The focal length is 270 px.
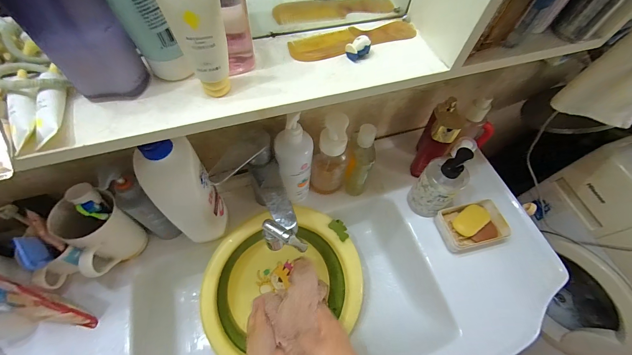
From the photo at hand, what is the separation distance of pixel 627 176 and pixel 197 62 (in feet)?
3.028

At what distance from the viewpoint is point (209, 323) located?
1.445ft

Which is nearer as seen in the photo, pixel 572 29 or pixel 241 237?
pixel 572 29

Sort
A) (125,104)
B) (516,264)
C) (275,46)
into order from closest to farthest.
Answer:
(125,104) < (275,46) < (516,264)

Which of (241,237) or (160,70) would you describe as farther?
(241,237)

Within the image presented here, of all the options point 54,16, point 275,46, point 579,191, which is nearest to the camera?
point 54,16

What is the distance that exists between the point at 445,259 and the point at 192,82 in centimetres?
51.3

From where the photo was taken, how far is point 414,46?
32.5 centimetres

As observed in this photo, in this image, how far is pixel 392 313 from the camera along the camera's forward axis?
21.47 inches

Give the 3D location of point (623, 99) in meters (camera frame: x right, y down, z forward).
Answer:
(0.474, -0.121, 0.419)

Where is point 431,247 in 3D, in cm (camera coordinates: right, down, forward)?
(22.4, 13.5, 52.6)

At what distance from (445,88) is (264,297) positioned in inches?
20.37

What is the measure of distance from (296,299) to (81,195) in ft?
1.125

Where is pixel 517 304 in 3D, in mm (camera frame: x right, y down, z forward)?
(360, 227, 485)

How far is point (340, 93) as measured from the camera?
28.7cm

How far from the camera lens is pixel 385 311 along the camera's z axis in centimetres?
55.5

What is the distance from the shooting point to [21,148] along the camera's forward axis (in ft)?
0.736

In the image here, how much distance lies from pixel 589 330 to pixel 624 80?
76.4 centimetres

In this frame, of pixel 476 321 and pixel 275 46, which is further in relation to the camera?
pixel 476 321

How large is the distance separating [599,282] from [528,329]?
1.531 ft

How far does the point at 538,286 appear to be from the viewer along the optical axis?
0.499 meters

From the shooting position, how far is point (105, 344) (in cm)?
41.8

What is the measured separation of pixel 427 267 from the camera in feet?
1.691
